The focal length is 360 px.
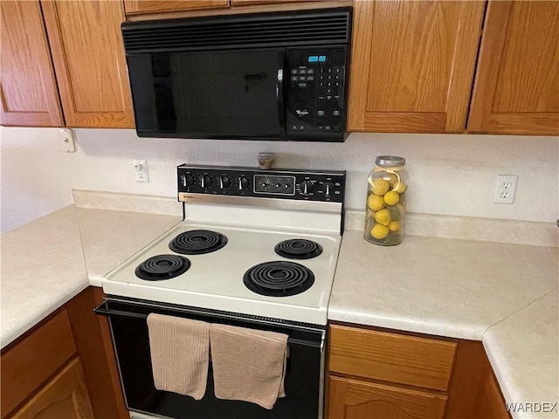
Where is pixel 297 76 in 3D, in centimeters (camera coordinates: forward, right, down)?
(106, 5, -39)

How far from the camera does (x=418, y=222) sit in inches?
55.7

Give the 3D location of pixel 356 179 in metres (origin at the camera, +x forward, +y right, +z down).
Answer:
(1.44, 0.31, -0.12)

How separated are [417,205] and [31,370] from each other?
1.39 m

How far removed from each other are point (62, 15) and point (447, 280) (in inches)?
59.4

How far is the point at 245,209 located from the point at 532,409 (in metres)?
1.11

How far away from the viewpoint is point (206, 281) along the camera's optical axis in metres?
1.14

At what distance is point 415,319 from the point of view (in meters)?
0.94

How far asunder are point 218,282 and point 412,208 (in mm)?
813

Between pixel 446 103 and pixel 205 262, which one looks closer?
pixel 446 103

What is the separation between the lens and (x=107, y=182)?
1747 millimetres

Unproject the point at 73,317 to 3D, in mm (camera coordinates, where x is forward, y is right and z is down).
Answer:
(1146, -653, 343)

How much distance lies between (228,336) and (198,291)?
0.16m

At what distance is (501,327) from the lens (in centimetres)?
90

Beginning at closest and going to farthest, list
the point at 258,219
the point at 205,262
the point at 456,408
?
the point at 456,408 → the point at 205,262 → the point at 258,219

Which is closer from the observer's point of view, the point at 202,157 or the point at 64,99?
the point at 64,99

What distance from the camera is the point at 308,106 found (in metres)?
1.09

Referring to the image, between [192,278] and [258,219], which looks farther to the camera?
[258,219]

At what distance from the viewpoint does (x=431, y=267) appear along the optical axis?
1189mm

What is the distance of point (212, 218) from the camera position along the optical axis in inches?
61.9

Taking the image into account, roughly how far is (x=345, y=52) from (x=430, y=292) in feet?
2.39

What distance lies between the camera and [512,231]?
1.34 meters

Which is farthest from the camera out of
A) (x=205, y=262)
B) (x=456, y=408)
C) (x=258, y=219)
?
(x=258, y=219)
